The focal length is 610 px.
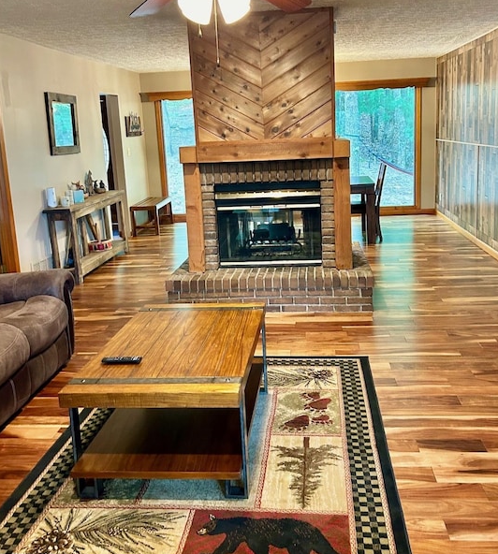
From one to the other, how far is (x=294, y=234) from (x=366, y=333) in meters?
1.37

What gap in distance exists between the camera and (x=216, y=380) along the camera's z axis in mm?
2349

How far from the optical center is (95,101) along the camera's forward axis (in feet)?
24.8

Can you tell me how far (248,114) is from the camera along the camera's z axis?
16.3 feet

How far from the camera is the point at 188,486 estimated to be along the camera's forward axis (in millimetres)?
2553

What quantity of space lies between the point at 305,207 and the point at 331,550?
346 cm

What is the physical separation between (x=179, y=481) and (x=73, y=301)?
129 inches

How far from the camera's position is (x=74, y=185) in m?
6.74

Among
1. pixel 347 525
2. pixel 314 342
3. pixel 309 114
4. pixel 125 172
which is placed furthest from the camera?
pixel 125 172

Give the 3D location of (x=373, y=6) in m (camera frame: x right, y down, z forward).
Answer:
(0.95, -2.07, 4.56)

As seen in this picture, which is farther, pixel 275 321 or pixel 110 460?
pixel 275 321

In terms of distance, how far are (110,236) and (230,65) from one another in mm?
3477

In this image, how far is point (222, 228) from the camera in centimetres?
537

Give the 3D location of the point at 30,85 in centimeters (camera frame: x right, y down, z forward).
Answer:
(-211, -185, 580)

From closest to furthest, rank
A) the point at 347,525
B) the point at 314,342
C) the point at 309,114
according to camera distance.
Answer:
the point at 347,525
the point at 314,342
the point at 309,114

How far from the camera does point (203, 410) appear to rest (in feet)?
9.07

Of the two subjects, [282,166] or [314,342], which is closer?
[314,342]

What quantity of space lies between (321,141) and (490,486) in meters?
3.10

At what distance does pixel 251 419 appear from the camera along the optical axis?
2.67m

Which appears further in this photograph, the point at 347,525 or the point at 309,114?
the point at 309,114

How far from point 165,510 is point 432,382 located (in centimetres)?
175

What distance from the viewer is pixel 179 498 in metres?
2.48

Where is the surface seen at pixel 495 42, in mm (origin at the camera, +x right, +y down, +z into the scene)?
(2496, -2373, 6045)
